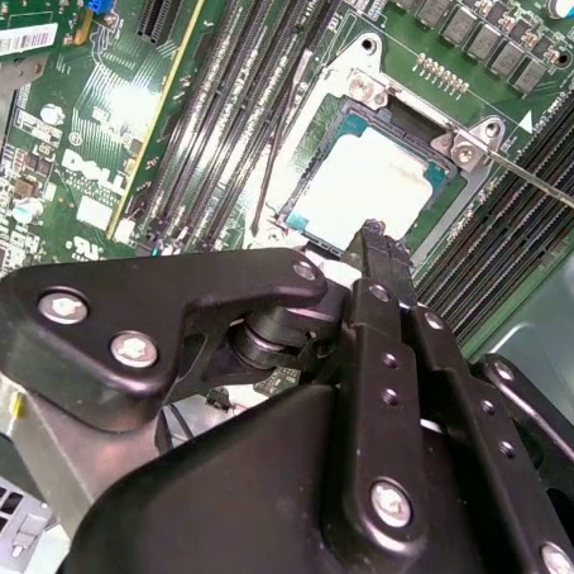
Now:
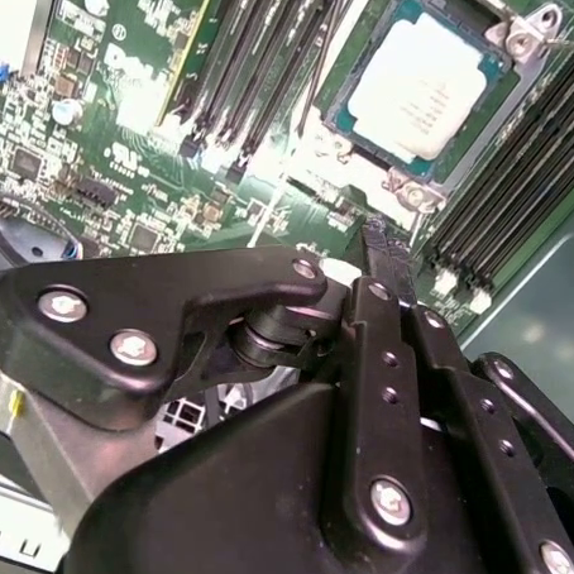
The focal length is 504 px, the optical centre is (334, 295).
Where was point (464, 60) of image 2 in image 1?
[410, 169]
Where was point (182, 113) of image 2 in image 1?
[138, 216]
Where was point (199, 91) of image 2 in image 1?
[154, 193]
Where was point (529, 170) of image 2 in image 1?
[480, 263]
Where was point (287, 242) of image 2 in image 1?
hidden
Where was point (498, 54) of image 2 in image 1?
[444, 163]
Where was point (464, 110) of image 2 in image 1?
[414, 213]
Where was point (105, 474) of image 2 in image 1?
on the gripper
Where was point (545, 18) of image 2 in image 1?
[490, 127]
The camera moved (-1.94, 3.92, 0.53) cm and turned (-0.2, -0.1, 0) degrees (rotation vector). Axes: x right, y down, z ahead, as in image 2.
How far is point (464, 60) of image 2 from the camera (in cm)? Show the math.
Match in image 1: (410, 169)
Lens distortion: small
Corrected for the turn = (410, 169) rotated by (0.2, 0.1, 0) degrees = (411, 167)
Shift in y = 167 - 60 = 107 px
Pixels from centre = 167 - 295 = -128 px
Depth = (focal length * move down - pixels from centre * move ahead) / shift = (504 * 3.92 - (-128) * 0.53) / 107 = (1975.68 - (-67.84)) / 107 = 2043.52 / 107 = 19.1 cm
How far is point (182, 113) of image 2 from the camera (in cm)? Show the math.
Match in image 1: (138, 216)
Lens distortion: small
Corrected for the turn = (138, 216) rotated by (0.2, 0.1, 0) degrees = (139, 214)
Shift in y = 214 - 113 = 101 px
Pixels from centre = 214 - 295 = -81 px
Depth = (focal length * move down - pixels from centre * move ahead) / shift = (504 * 3.92 - (-81) * 0.53) / 101 = (1975.68 - (-42.93)) / 101 = 2018.61 / 101 = 20.0 cm
